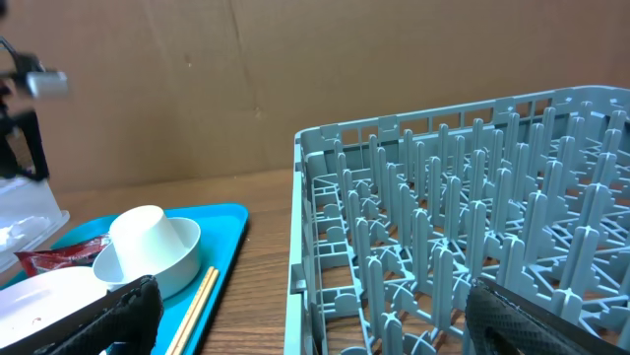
The dish rack at [484, 192], compared to the large white plate at [51, 295], appears on the right side in the image.
Toward the large white plate at [51, 295], the dish rack at [484, 192] must move in the image in this vertical direction: down.
